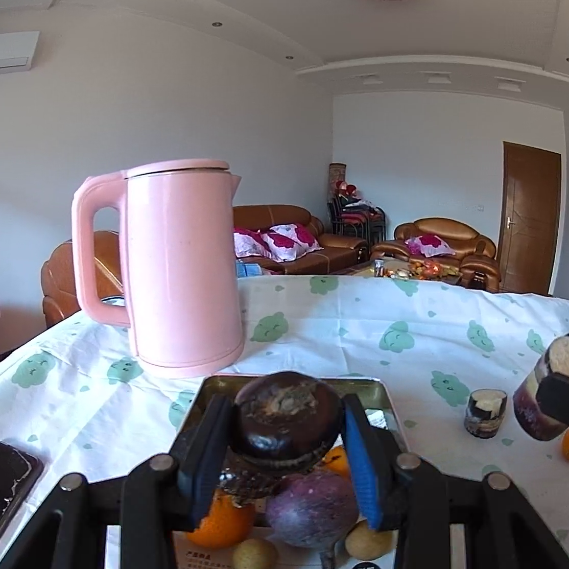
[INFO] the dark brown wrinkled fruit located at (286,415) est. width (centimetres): 4
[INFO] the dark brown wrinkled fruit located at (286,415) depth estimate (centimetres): 10
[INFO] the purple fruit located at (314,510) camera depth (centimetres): 13
